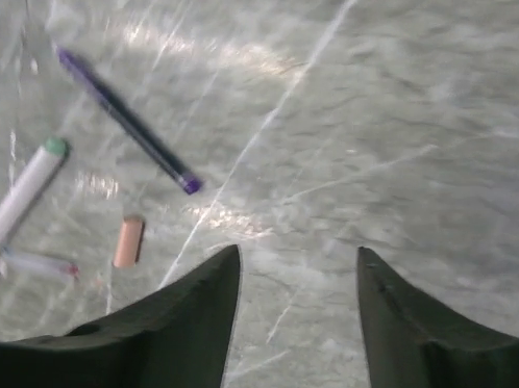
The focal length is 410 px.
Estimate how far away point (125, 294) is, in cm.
27.1
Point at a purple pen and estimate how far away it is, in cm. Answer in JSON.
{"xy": [72, 62], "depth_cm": 24.4}
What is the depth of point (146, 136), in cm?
24.6
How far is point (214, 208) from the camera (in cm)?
25.2
